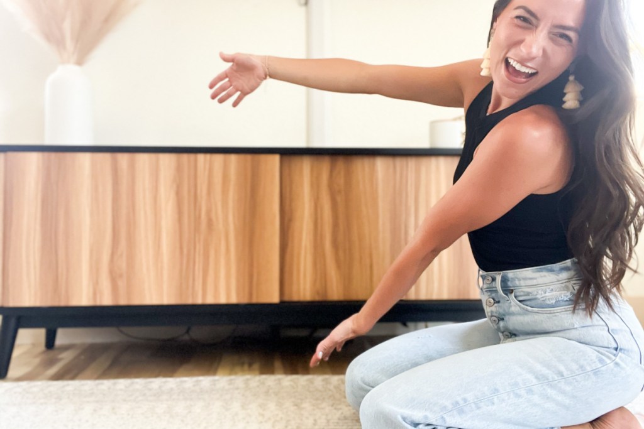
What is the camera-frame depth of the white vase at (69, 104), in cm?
182.3
